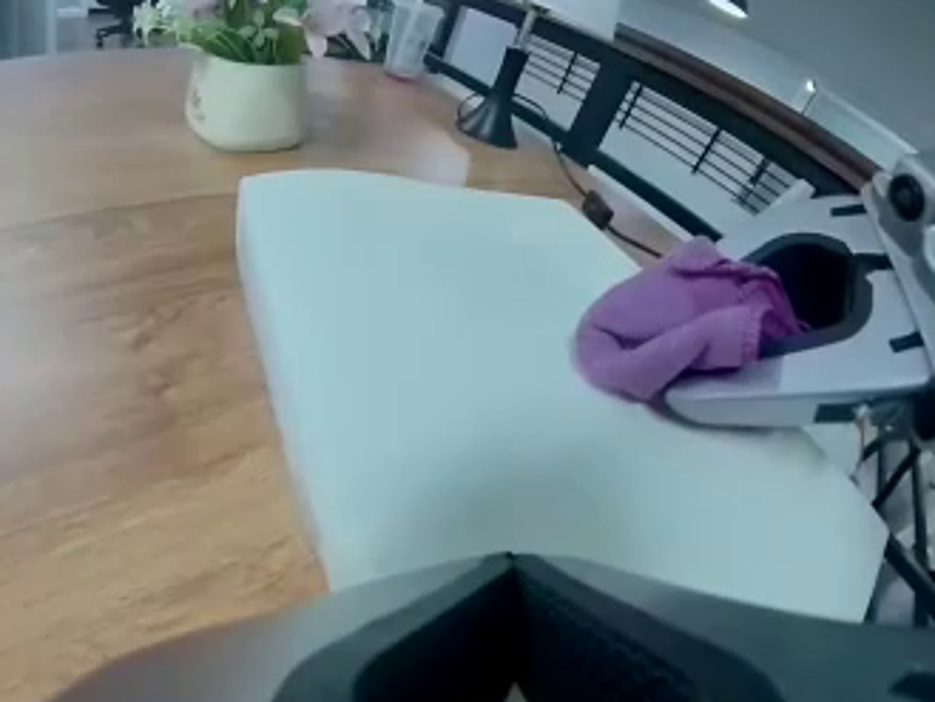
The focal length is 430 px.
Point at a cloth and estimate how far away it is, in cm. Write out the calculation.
Position in the image: (692, 314)
Endpoints: (647, 272), (707, 372)
Size in the image = √((707 - 647)² + (372 - 272)²) = 117 px
True size ≈ 4.6 cm
Distance = focal length × true size / size in the image = 430 × 4.6 / 117 = 16.9 cm
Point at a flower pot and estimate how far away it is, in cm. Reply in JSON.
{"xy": [242, 106], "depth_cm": 30.5}
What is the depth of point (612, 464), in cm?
14.7
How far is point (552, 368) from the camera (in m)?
0.168
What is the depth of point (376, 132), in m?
0.467
